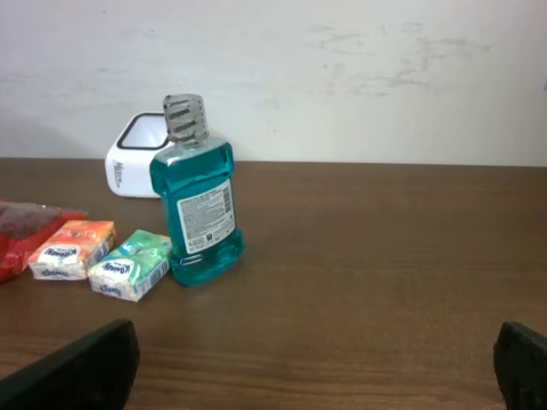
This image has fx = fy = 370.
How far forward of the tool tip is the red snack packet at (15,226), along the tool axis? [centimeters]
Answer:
27.1 centimeters
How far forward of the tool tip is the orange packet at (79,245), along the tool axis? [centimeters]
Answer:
24.7 centimeters
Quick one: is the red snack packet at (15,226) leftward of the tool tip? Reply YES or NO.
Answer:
YES
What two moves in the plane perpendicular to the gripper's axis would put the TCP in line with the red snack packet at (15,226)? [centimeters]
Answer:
left: 32.1 centimeters, then down: 11.3 centimeters
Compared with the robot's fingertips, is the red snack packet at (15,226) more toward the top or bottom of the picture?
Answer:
top
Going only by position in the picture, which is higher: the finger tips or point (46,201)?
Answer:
point (46,201)
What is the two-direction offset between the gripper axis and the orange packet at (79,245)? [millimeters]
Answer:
left: 240 millimeters, then down: 122 millimeters
